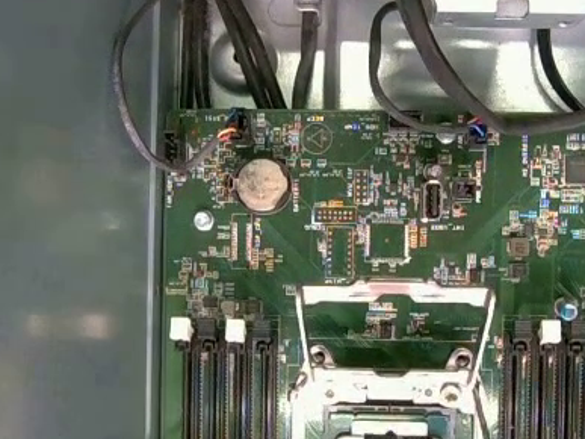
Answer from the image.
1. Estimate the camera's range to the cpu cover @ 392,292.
Roughly 22.7cm from the viewpoint.
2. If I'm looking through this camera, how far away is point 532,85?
It's 23.6cm away.
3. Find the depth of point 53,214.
The camera is 17.0cm from point 53,214.
